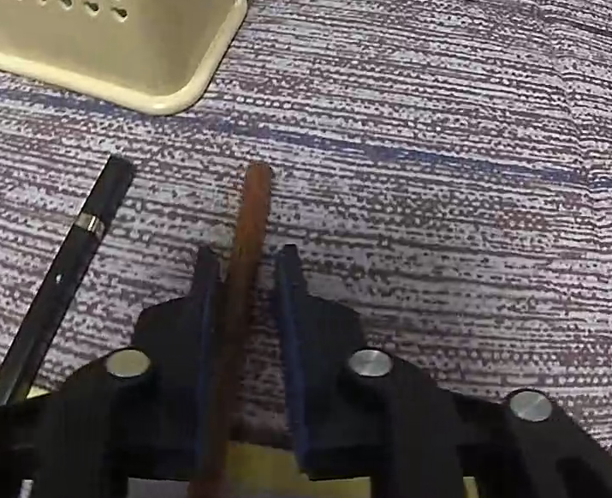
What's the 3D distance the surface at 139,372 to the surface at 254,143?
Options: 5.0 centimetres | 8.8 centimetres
8.8 centimetres
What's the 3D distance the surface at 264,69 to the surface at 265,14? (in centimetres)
2.8 centimetres
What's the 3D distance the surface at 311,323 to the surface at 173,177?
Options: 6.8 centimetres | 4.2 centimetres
6.8 centimetres
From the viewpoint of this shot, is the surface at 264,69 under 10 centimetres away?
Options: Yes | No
No
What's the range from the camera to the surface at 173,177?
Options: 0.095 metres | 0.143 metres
0.143 metres
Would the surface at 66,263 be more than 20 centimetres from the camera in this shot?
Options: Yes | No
No
